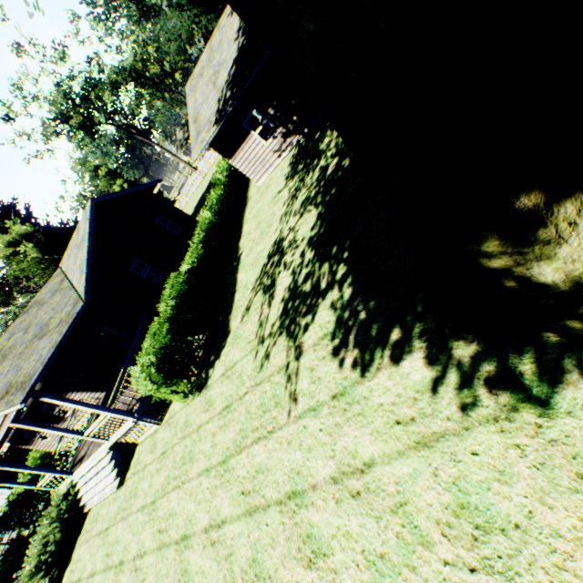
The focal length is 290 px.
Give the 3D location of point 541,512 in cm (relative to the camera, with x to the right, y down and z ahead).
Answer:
(246, 217, 287)

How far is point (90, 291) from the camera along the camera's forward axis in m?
13.0

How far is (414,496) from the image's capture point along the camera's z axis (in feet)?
12.4

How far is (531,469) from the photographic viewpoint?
3061mm

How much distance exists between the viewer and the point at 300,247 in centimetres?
948

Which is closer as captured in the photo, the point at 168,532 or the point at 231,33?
the point at 168,532

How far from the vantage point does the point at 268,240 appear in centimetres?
1195

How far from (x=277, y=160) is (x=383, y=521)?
1579cm

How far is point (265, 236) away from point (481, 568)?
36.8ft

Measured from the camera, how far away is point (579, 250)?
2385 mm

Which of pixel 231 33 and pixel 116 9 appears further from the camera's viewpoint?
pixel 116 9

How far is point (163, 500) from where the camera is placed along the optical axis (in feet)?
28.7

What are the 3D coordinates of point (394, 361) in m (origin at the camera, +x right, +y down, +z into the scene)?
(1.74, 1.17, 4.89)

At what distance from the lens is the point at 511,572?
2840 mm

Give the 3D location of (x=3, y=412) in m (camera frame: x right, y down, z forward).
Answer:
(-8.79, 3.68, 8.89)

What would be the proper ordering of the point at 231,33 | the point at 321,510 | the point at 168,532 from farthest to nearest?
the point at 231,33
the point at 168,532
the point at 321,510

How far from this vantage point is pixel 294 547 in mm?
4738

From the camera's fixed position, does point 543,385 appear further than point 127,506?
No

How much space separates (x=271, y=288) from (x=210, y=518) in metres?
6.22

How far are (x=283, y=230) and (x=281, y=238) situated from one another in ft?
1.23

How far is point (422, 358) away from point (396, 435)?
1.21m

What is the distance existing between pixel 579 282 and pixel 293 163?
1325 centimetres

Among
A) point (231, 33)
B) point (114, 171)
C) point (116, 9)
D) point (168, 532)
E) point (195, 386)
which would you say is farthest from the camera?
point (114, 171)
